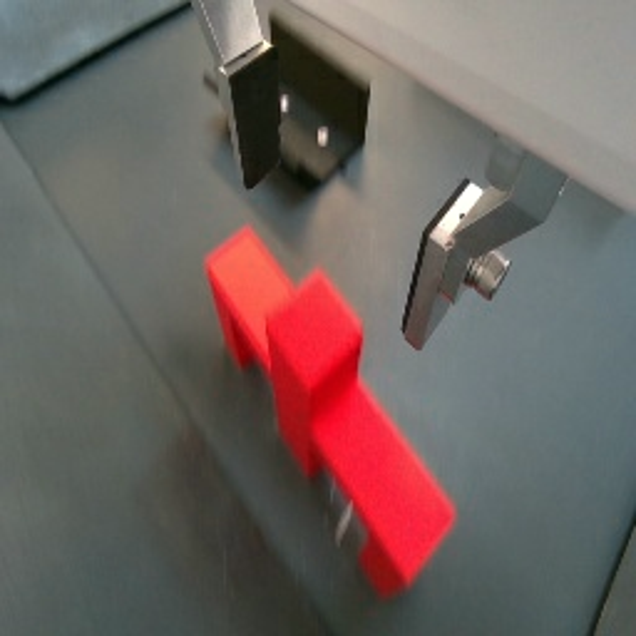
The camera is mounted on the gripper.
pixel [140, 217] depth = 322 millimeters
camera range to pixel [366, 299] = 289 millimeters
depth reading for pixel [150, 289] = 293 millimeters
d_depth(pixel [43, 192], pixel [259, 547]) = 105 millimeters
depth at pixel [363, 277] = 298 millimeters
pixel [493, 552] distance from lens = 219 millimeters
